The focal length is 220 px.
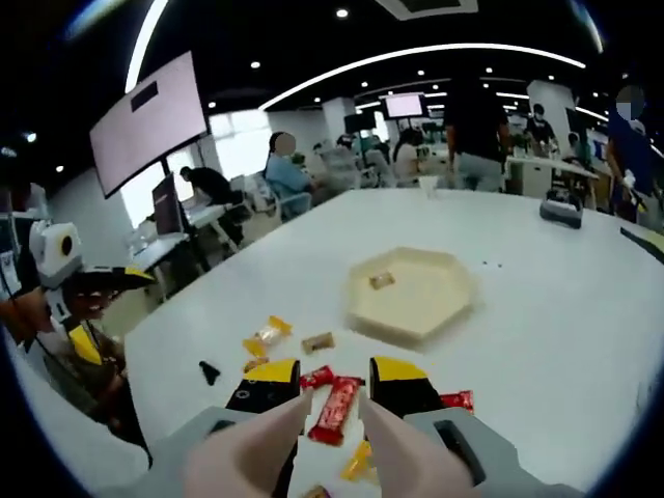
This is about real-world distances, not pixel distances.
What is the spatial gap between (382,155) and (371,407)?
7.463 feet

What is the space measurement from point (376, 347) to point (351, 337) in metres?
0.040

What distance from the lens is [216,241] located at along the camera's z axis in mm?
2330

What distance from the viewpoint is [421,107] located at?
2.167 m

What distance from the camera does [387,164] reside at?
205.3cm

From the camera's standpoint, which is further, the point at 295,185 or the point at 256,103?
the point at 256,103

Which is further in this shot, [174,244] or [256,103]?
[256,103]

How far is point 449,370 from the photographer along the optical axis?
20.7cm

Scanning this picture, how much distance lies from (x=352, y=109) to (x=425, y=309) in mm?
6612

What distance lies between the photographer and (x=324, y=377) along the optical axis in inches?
9.09

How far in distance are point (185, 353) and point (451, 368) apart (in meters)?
0.426

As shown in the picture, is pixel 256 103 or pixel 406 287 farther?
pixel 256 103

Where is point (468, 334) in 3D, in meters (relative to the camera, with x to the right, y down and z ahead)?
(0.176, 0.103, 0.242)

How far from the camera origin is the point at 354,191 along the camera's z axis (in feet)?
3.620

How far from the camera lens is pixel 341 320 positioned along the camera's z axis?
32.7 centimetres

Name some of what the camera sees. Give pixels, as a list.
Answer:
- white table [560, 311]

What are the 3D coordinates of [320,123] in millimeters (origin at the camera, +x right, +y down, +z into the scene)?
(-478, -4003, 5736)

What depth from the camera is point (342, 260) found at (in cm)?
48.6
